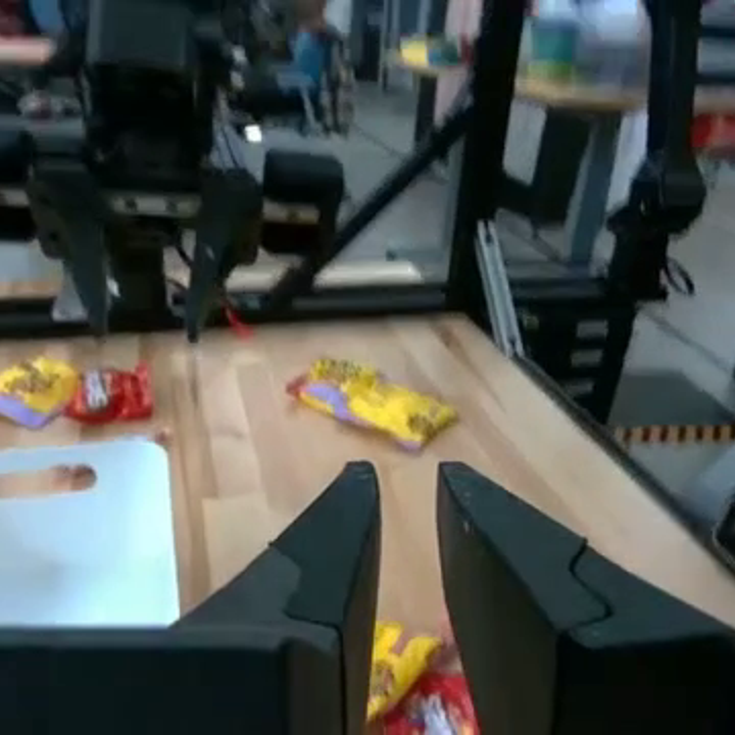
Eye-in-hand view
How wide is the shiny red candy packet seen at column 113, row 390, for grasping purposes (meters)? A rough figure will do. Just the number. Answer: 0.06
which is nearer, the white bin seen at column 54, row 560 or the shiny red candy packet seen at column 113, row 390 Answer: white bin
